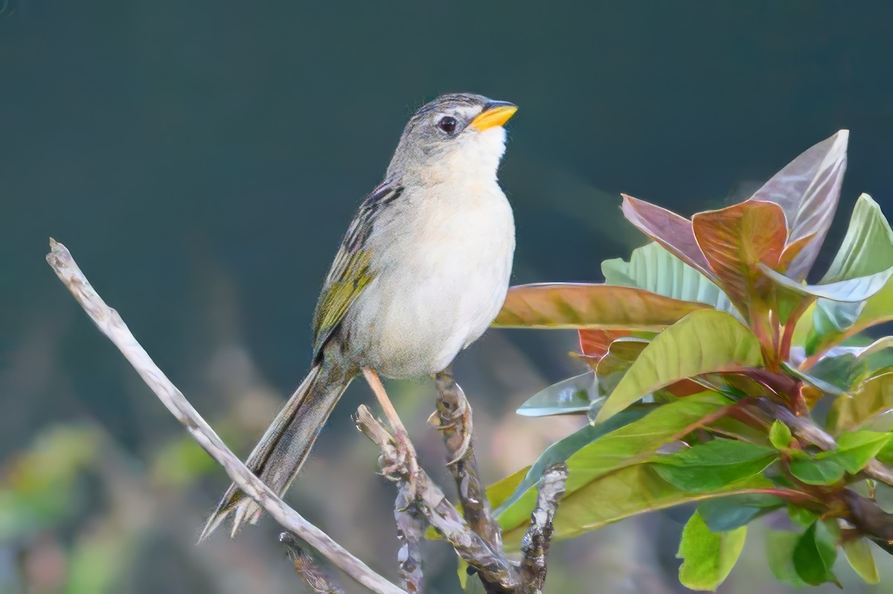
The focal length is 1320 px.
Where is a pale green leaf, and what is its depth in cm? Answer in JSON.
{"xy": [611, 447], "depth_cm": 42.2}
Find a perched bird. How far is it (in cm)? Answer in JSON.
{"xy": [402, 278], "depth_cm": 43.8}
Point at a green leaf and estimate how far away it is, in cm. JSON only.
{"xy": [623, 501], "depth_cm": 44.2}
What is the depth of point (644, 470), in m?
0.45
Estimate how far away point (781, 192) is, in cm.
46.9
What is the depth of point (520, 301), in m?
0.45
